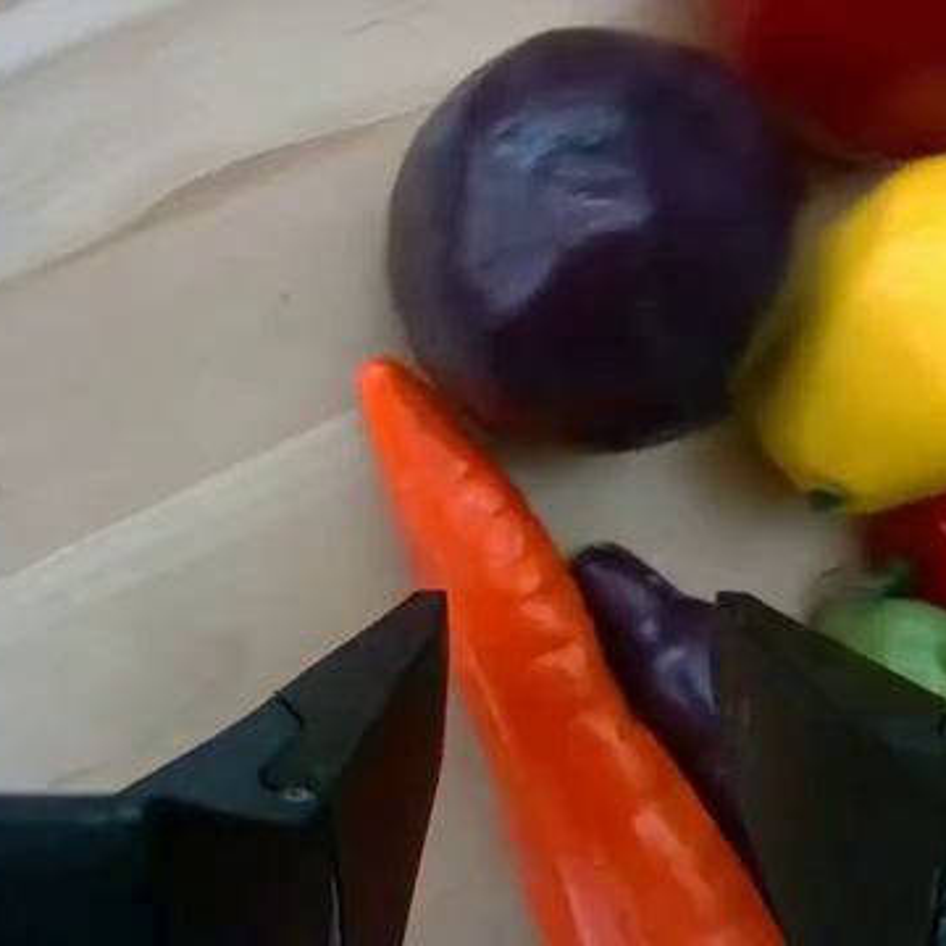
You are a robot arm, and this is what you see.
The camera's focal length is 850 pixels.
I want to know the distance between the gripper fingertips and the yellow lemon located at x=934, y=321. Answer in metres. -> 0.083 metres
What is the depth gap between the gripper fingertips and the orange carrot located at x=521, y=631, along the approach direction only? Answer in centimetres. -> 2.6 centimetres
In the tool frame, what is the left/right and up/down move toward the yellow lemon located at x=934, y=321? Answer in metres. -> 0.064 metres to the right; 0.033 metres up
